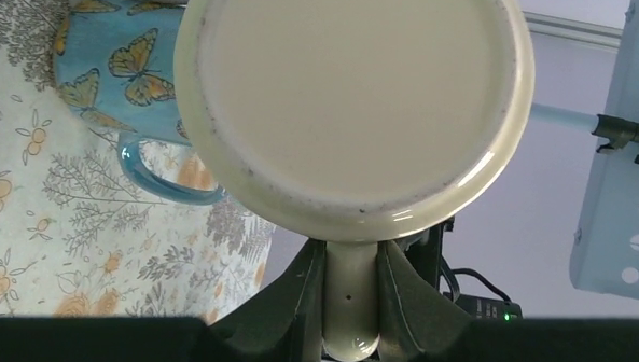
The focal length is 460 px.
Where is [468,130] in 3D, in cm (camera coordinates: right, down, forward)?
(3.5, -1.2, 10.6)

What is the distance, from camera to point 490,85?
0.106 meters

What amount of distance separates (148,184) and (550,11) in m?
0.824

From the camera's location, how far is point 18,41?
0.854 feet

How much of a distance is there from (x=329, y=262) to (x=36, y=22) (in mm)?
243

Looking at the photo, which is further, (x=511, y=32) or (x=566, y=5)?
(x=566, y=5)

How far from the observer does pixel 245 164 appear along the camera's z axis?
0.107 metres

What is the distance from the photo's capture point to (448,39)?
0.351 feet

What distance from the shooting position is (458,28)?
0.107 metres

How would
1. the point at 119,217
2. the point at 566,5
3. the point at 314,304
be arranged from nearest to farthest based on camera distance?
the point at 314,304, the point at 119,217, the point at 566,5

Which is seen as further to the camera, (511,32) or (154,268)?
(154,268)

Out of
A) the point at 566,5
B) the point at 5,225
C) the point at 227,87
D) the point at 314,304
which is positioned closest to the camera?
the point at 314,304

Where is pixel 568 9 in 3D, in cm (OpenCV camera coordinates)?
(46.0, -31.8, 81.3)

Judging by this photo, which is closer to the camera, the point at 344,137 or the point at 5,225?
the point at 344,137

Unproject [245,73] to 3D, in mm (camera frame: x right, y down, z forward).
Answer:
(-17, -25, 109)

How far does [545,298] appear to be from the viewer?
2.614 ft

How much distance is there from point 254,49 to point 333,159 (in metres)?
0.031

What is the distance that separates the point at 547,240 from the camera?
806 millimetres

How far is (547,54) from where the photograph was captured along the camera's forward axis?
0.857 meters

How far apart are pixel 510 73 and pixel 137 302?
0.417m

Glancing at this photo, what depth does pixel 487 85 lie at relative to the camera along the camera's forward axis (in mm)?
107

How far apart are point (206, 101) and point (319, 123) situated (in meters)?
0.026

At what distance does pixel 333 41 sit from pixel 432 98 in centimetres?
2.7
